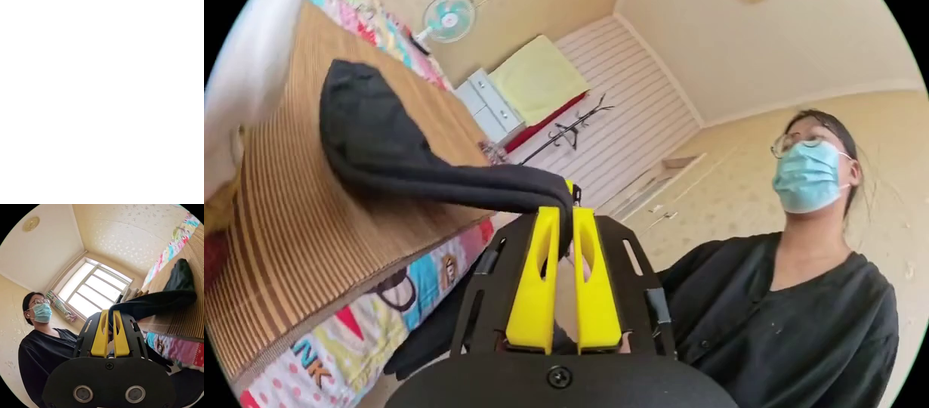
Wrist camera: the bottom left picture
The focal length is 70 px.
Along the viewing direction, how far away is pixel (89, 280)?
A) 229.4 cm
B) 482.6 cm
A
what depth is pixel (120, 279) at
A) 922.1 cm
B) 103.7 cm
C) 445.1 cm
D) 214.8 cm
D
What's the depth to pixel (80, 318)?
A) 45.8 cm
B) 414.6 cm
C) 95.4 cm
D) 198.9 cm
D
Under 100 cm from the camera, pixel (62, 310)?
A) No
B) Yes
A
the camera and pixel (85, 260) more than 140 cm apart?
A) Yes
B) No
A
